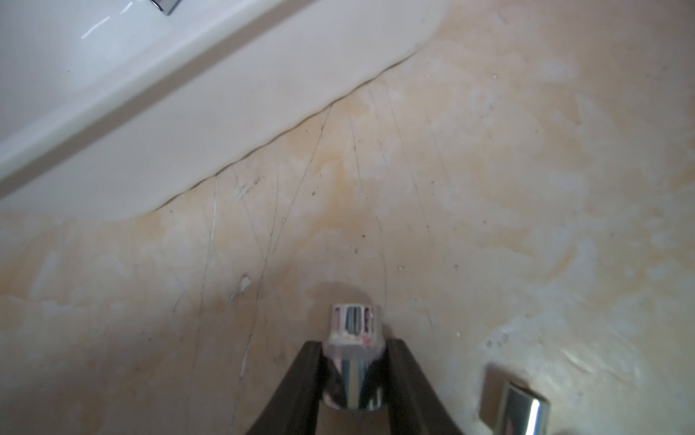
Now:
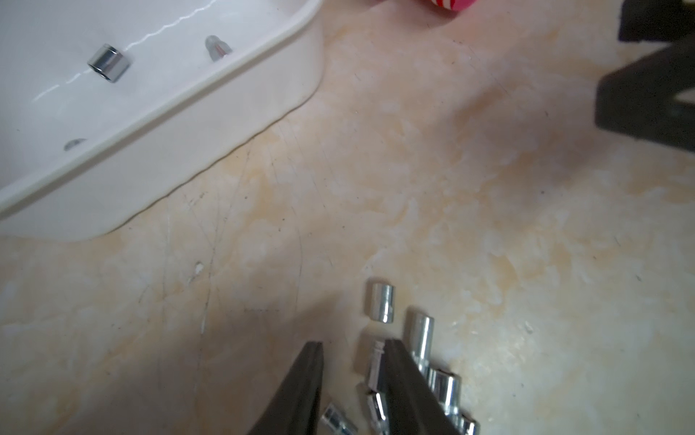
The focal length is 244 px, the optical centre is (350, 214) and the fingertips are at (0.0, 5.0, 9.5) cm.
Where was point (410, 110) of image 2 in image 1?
[596, 79]
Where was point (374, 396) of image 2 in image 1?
out of view
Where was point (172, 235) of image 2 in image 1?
[217, 231]
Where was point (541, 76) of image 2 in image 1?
out of view
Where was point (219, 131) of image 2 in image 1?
[289, 93]
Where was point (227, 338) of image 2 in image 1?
[272, 393]
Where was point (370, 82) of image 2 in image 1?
[524, 26]
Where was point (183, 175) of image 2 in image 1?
[235, 153]
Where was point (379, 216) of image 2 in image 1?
[521, 261]
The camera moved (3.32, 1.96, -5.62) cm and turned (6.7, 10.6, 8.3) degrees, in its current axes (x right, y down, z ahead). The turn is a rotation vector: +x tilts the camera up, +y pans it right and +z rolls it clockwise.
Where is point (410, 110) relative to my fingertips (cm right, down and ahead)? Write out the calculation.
In image 1: (596, 79)
Lens distortion: small
Without the rotation = (596, 79) rotated by (-6.7, -10.6, -8.3) degrees = (494, 105)
Parallax in x = 494 - 410 = 84 px
Pixels from centre = 494 - 350 = 144 px
Depth = (focal length × move right - pixels from centre × move ahead) / parallax = (244 × 3.32 - 144 × (-5.62)) / 84 = (810.08 - (-809.28)) / 84 = 1619.36 / 84 = 19.3 cm
Right of the camera ≈ 4.7 cm
Down from the camera ≈ -7.7 cm
Offset = (right, down, depth) - fingertips = (4.7, -7.7, 19.3) - (0.0, 5.0, 9.5) = (4.7, -12.7, 9.8) cm
If I closed now, would that point be between the fingertips? no
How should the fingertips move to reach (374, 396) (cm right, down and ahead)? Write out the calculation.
In image 1: out of view, so can't triangulate
Depth by eye ≈ 12.4 cm
Right of the camera ≈ 1.2 cm
Down from the camera ≈ 8.6 cm
Offset = (right, down, depth) - fingertips = (1.2, 8.6, 12.4) - (0.0, 5.0, 9.5) = (1.2, 3.6, 2.9) cm
If I closed now, would that point be between the fingertips? no
